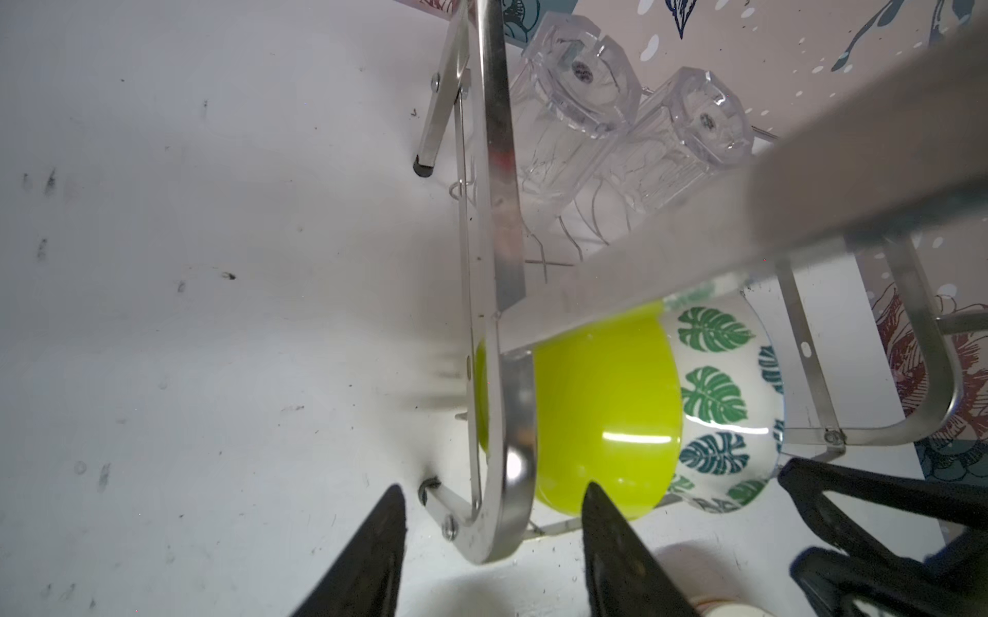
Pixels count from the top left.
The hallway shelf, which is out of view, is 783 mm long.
Input: If I wanted my jaws lined up with the lime bowl near (603,406), how far would I slide sideways? Use cm. Reply in plain English.
Output: Looks like 4.2 cm right.
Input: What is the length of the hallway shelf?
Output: 783 mm
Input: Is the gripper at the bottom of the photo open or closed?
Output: Open
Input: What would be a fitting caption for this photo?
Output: Dishes drying in a metal rack
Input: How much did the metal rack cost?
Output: Can't tell from the photo
Input: Along the direction of approach, how far does the lime bowl near (603,406) lie ahead of the tips? Use cm. Reply in plain English.
Output: Around 3.7 cm forward.
